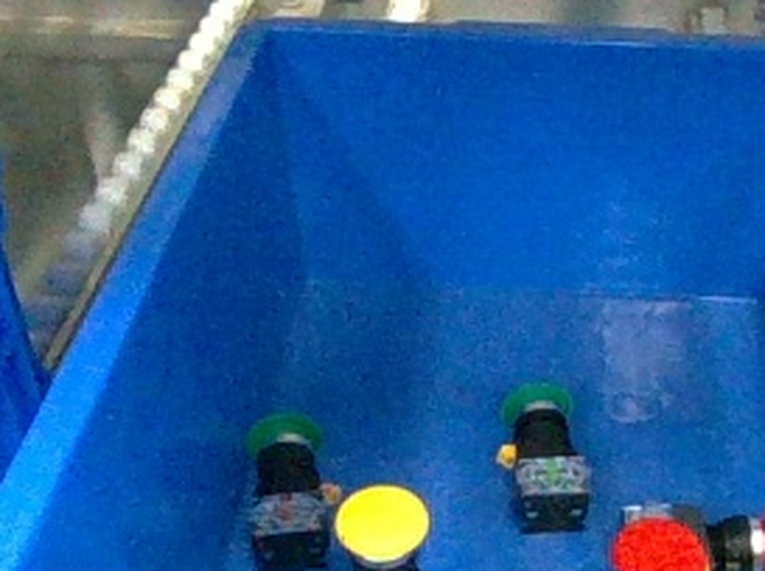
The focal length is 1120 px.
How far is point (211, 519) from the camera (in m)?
0.513
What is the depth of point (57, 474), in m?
0.348
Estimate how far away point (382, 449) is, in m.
0.606
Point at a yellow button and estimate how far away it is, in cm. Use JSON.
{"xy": [382, 522], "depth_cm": 47.5}
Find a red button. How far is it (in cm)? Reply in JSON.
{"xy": [657, 552], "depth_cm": 46.7}
